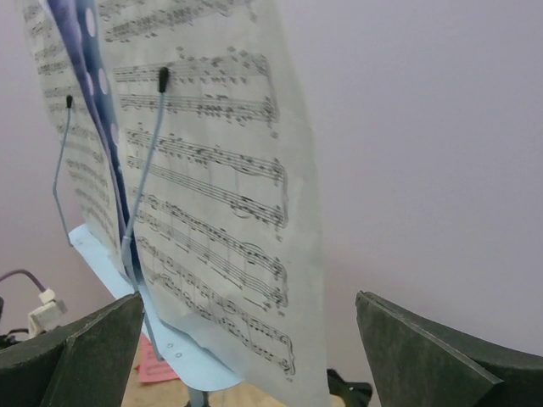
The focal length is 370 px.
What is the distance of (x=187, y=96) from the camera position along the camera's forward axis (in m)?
0.19

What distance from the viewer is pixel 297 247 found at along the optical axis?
0.521ft

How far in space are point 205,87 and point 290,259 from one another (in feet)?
0.30

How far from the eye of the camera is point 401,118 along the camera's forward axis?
540 mm

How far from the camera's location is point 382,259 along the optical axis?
0.64 metres

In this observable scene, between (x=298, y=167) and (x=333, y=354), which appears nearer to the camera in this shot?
(x=298, y=167)

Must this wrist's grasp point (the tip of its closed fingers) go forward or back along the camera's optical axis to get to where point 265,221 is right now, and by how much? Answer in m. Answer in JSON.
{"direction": "forward", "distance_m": 0.025}

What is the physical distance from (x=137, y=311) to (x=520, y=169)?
0.47 metres

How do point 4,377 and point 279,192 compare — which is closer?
point 4,377

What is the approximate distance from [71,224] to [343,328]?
0.68 m

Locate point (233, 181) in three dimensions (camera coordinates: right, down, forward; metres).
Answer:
(-0.019, -0.011, 0.182)

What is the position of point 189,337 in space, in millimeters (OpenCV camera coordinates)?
(-63, 102, 278)

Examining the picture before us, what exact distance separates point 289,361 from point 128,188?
18.5 centimetres

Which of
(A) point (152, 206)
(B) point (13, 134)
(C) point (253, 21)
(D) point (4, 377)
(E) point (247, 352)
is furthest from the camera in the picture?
(B) point (13, 134)

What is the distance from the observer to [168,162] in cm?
22.7

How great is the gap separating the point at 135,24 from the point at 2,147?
28.13 inches

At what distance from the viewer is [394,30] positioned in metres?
0.51

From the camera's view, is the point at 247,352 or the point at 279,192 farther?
the point at 247,352

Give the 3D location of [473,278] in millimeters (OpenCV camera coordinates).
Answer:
(280, 104, 519)

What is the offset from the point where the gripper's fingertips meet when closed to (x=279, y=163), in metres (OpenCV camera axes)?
(0.012, -0.054, 0.006)

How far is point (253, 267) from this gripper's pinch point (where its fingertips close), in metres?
0.04

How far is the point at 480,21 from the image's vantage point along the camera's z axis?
1.417ft

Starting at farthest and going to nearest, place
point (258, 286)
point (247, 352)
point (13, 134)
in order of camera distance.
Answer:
point (13, 134) > point (247, 352) > point (258, 286)

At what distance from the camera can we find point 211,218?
207 mm

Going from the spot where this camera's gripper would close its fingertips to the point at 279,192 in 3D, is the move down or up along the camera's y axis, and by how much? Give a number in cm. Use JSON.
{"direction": "up", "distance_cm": 4.3}

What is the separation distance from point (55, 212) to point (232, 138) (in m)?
0.83

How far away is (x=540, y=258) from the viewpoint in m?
0.45
